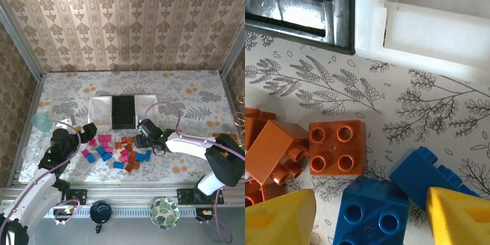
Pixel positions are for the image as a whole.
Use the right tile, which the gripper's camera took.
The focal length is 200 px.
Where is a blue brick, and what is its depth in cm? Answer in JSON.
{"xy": [370, 217], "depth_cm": 8.7}
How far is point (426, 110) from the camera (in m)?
0.13
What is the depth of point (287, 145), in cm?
10.6
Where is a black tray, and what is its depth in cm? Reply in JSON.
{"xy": [281, 21], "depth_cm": 11.0}
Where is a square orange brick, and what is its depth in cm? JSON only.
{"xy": [338, 148], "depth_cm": 11.3}
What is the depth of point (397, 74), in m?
0.13
